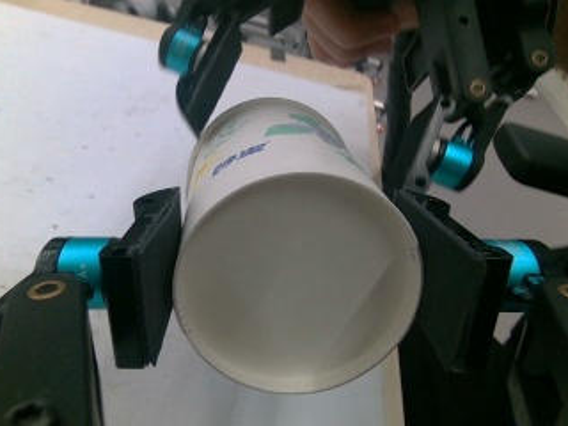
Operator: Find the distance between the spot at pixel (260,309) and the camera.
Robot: Close to 8.3 cm.
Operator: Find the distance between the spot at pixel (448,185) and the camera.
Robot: Close to 13.5 cm.
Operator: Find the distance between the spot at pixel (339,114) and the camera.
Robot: Close to 40.8 cm.
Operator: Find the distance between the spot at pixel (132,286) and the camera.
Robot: Close to 7.1 cm.
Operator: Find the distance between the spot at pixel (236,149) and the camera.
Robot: Close to 9.7 cm.
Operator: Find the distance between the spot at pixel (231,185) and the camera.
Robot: Close to 8.1 cm.
